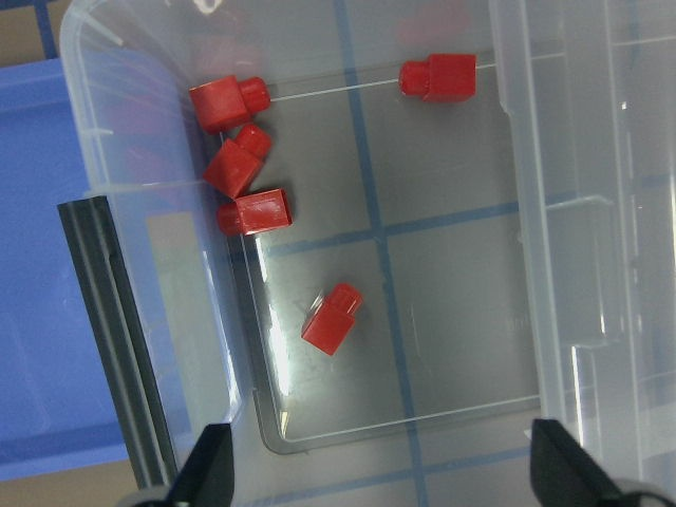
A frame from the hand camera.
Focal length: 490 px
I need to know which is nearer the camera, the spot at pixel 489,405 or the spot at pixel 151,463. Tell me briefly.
The spot at pixel 151,463.
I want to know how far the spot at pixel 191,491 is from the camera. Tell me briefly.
Its depth is about 11.1 cm.
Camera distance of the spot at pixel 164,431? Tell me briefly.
The depth is 25.9 cm.
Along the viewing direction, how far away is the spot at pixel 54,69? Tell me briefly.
Roughly 37.4 cm from the viewpoint.
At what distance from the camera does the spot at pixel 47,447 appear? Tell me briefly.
The camera is 42.9 cm from the spot at pixel 47,447.
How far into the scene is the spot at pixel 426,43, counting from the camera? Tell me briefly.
Approximately 37.7 cm.
